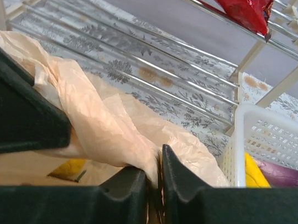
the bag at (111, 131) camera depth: 92 millimeters
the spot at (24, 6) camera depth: 410 millimeters
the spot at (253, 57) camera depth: 474 millimeters
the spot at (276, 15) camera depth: 365 millimeters
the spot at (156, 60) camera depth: 484 millimeters
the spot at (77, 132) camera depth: 92 millimeters
